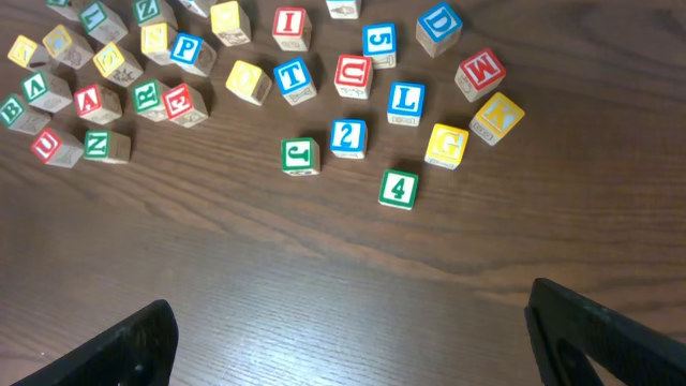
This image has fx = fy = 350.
Operator: Where do I need to move, side to side and up and down, to be pointing at the cube at (x=498, y=116)? No need to be exact.
Robot: right by 14 centimetres; up by 1 centimetre
Operator: How far must the end effector travel sideways and vertically to aim directly at the block at (x=405, y=100)? No need to be exact.
Robot: right by 6 centimetres; up by 2 centimetres
Operator: How much farther forward along the gripper's axis is the cube at (x=498, y=116) than the fingertips? No need to be exact.
Robot: 23 centimetres
